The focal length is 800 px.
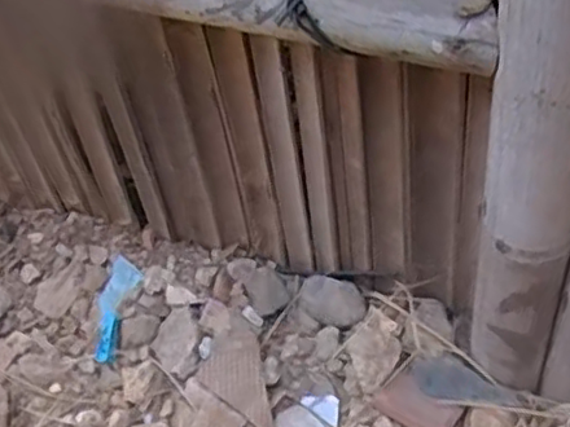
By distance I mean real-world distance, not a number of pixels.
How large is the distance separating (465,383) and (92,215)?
1.539 feet

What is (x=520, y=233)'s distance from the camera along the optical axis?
631 mm

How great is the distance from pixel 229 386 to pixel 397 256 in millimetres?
217

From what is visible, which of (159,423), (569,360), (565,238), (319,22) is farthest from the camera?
(159,423)

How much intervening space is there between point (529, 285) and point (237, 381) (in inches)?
12.10

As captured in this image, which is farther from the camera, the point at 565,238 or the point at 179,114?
the point at 179,114

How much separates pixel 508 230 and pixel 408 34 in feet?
0.61

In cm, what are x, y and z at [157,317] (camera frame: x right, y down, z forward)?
(-14.1, 11.6, 88.4)

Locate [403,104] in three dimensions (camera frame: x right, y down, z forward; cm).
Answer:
(10.1, -9.4, 67.9)

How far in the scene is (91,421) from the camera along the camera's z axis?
32.76 inches

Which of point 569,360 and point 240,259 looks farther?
point 240,259

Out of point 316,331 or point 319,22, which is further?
point 316,331

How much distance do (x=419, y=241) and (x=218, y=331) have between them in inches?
9.22

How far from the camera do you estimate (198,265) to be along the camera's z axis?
2.956ft

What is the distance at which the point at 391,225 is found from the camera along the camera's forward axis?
79.8 centimetres

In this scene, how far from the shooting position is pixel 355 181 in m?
0.76

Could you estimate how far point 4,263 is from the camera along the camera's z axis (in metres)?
0.94

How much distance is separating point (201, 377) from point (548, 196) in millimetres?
406

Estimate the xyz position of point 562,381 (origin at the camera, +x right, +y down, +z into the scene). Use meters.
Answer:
(0.266, 0.160, 0.759)

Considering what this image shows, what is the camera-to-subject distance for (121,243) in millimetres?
922

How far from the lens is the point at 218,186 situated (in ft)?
2.78

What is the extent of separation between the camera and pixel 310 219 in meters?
0.83

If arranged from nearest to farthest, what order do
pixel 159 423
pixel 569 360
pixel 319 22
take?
pixel 319 22
pixel 569 360
pixel 159 423
